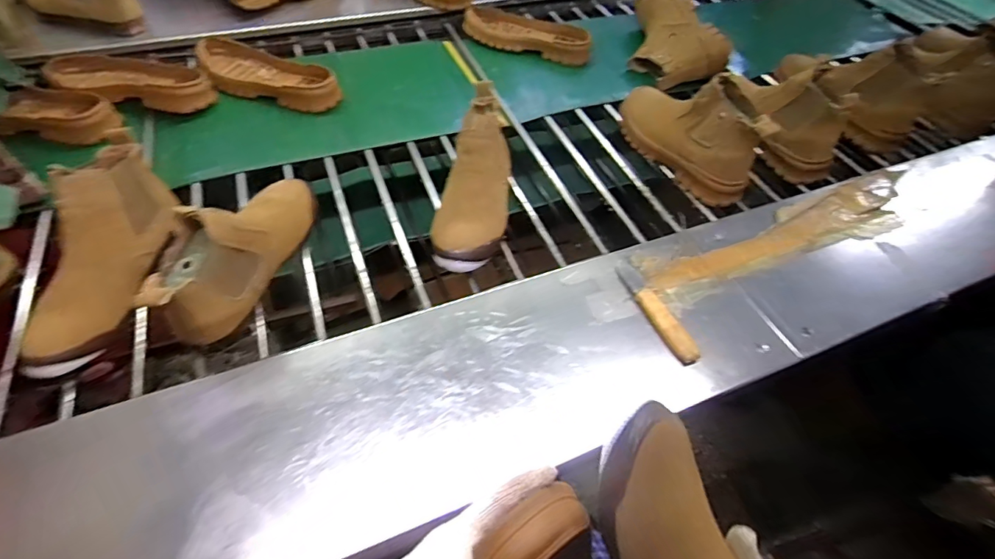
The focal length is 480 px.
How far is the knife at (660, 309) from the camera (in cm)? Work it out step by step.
Edges: (619, 263), (695, 363)
Physical size across the line of sight ≈ 16.4 cm
Apparent size = √((695 - 619)² + (363 - 263)²) = 126 px
Distance from the camera = focal length · physical size / apparent size = 480 · 16.4 / 126 = 62.5 cm
